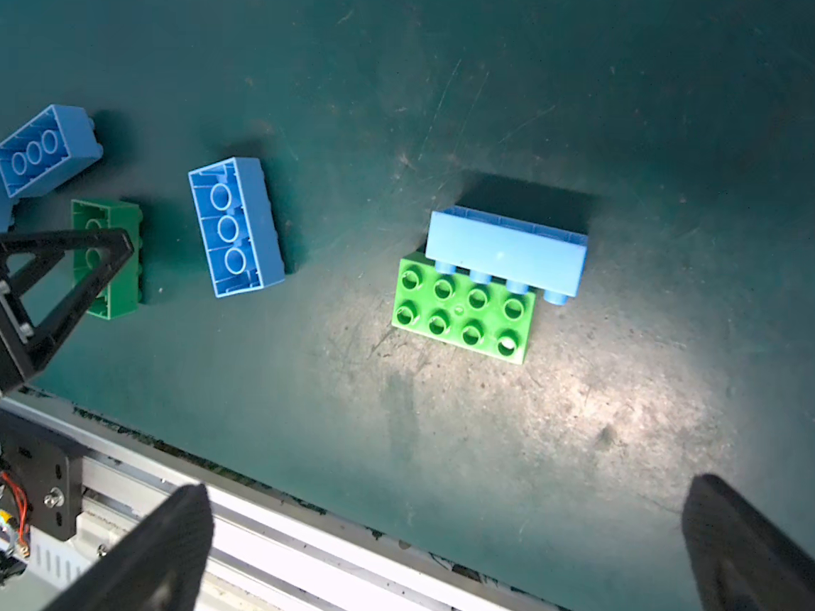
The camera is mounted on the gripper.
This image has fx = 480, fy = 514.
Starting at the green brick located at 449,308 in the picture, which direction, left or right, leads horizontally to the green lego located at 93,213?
left

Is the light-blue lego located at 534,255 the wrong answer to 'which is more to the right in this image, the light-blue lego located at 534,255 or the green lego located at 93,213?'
no

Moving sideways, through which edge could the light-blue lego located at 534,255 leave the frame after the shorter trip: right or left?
right

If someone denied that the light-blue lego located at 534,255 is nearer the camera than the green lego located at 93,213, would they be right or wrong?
wrong

